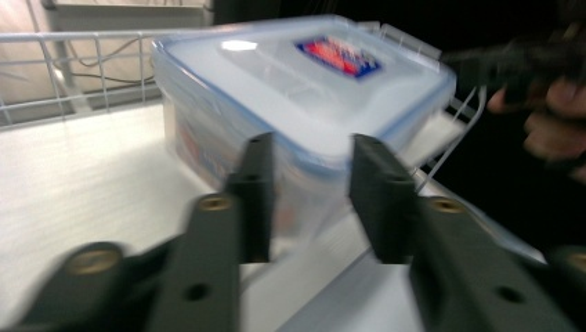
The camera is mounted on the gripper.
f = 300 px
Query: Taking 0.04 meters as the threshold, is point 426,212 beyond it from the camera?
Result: yes
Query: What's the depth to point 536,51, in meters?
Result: about 0.198 meters
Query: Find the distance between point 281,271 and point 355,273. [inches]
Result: about 4.2 inches
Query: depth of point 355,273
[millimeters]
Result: about 395 millimeters
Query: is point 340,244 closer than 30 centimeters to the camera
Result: no
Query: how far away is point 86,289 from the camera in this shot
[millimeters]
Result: about 54 millimeters
